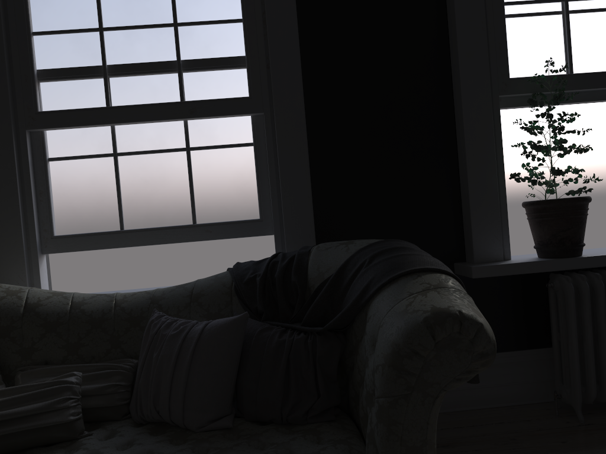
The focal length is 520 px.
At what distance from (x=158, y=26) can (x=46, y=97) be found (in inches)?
30.2

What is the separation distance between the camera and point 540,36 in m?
3.17

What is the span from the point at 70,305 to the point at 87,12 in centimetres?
170

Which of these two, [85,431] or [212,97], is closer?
[85,431]

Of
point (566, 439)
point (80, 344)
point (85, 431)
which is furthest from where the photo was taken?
point (566, 439)

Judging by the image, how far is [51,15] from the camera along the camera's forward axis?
9.91ft

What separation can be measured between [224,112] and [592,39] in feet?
7.44

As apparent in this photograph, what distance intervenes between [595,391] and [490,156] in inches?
56.9

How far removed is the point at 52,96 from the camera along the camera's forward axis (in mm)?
3031

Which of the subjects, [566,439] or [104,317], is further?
[566,439]

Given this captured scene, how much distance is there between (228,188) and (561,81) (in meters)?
1.99

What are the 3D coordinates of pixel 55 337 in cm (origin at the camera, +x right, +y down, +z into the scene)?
(-116, 47, 245)

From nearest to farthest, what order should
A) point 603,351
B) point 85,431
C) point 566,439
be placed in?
point 85,431 < point 566,439 < point 603,351

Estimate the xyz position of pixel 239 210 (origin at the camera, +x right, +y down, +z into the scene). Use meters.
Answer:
(-0.38, -0.16, 3.16)

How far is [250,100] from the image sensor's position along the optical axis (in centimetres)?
306

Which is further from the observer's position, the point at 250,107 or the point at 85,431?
the point at 250,107

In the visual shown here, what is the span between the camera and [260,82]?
3066 mm

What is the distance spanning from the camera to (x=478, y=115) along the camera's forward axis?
3107mm

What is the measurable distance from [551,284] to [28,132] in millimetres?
3136

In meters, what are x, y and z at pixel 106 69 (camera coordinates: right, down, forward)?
(-1.14, -0.97, 3.04)

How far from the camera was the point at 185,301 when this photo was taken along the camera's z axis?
255cm

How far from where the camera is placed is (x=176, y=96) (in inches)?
121

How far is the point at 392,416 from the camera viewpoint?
1567 millimetres
